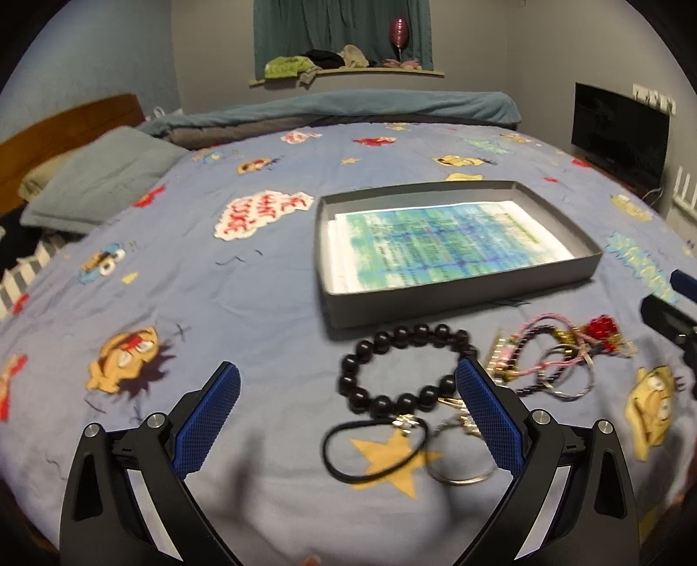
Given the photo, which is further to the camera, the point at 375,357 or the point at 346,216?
the point at 346,216

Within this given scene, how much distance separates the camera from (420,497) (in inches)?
4.34

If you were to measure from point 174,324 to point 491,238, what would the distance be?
358 mm

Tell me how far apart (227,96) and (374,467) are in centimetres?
250.5

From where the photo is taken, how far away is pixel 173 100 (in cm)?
143.2

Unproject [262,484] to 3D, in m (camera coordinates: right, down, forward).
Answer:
(-0.050, 0.114, 0.118)

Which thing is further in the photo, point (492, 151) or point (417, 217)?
point (492, 151)

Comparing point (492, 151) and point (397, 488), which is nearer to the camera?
point (397, 488)

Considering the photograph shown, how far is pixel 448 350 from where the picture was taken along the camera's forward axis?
180 mm

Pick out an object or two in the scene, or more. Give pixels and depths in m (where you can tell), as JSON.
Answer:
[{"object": "silver ring bangle", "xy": [458, 462]}, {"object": "shallow grey tray", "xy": [462, 301], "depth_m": 0.199}, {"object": "rolled teal blanket", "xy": [340, 107], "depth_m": 0.954}, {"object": "black TV", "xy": [619, 131]}, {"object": "black bead bracelet", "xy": [407, 368]}, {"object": "grey pillow", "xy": [105, 179]}]

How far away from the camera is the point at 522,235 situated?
280mm

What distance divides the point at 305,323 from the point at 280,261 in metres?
0.097

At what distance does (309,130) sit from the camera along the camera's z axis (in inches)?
35.54

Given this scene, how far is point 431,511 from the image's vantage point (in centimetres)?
10.3

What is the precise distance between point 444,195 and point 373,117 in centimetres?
87.0

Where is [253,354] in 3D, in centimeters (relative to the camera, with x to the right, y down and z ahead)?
(-7.4, 5.2, 19.5)

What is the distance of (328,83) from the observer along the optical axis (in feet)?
5.652

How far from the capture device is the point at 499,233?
287mm
